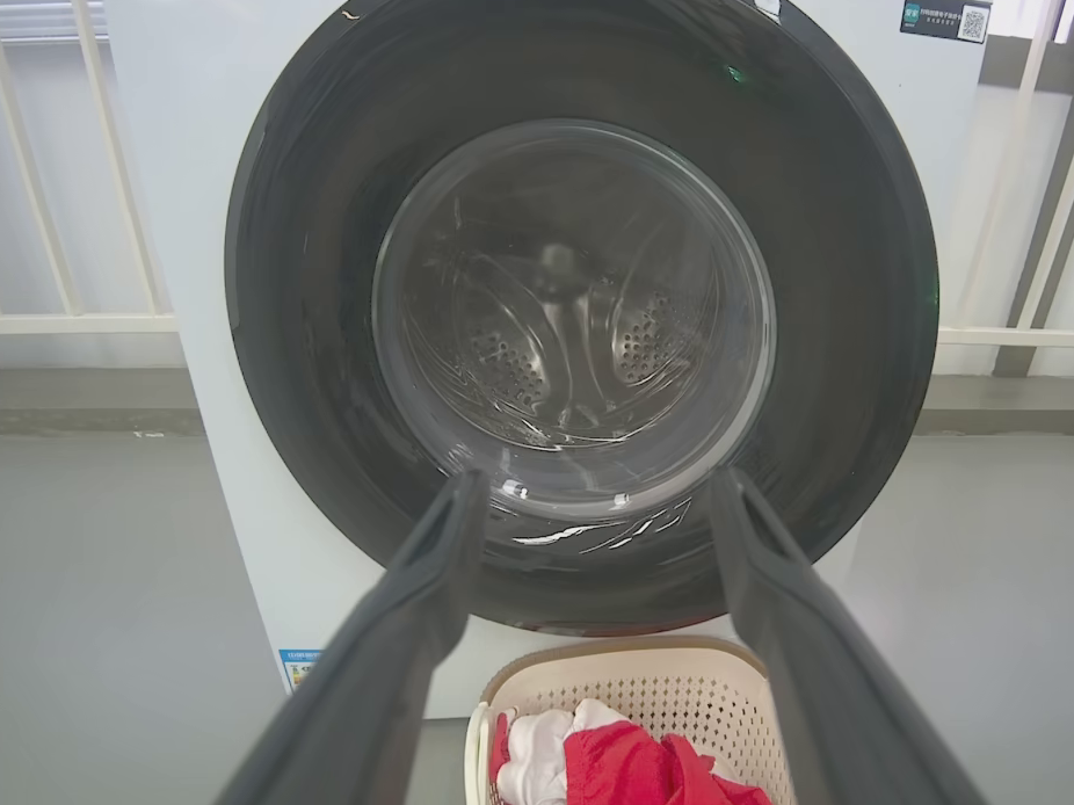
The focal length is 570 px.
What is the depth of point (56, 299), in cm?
125.1
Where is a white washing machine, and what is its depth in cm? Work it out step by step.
Location: (548, 214)
Edge pixels: (186, 353), (931, 353)
Size in pixels = 931 - 186 = 745 px
Physical size ≈ 55.5 cm
Distance from the camera = focal length · physical size / size in pixels = 570 · 55.5 / 745 = 42.5 cm
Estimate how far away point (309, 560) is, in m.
0.519
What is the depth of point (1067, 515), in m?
1.114
